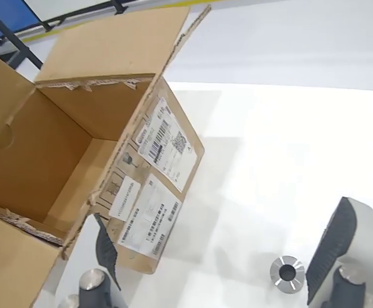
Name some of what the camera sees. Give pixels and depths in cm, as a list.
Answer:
- small slotted metal sleeve [287, 274]: 24.9 cm

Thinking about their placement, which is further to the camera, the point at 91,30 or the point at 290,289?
the point at 91,30

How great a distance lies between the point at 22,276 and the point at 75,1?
354.9cm

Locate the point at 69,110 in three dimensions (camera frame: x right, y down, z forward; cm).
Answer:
(-23.4, -8.2, 52.1)

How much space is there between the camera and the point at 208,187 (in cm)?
38.9

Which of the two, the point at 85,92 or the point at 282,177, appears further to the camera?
the point at 85,92

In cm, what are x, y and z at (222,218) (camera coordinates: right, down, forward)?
(5.0, 10.2, 34.7)

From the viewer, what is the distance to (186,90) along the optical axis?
55.0 cm

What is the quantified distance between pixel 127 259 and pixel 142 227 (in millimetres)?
44

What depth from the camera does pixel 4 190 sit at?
456mm

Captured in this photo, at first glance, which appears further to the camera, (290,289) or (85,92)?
(85,92)

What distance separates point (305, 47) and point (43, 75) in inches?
58.64

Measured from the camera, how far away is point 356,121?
33.3 cm

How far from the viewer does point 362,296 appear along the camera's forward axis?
5.8cm

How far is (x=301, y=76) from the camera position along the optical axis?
1.329 metres

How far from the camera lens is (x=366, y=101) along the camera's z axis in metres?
0.344

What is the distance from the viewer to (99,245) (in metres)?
0.097

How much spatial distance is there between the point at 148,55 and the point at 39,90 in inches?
10.62
